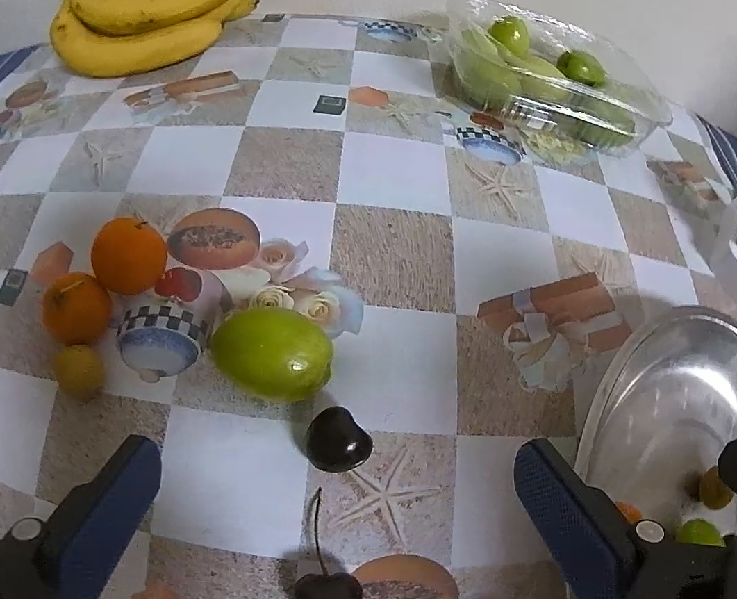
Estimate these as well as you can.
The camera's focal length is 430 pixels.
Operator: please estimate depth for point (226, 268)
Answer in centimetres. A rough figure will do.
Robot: 21 cm
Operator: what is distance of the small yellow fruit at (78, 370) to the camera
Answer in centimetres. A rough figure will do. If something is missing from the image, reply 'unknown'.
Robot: 16 cm
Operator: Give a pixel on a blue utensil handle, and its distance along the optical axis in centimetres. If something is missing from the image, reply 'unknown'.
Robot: unknown
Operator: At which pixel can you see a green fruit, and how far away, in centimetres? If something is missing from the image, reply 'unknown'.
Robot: (273, 353), 16 cm
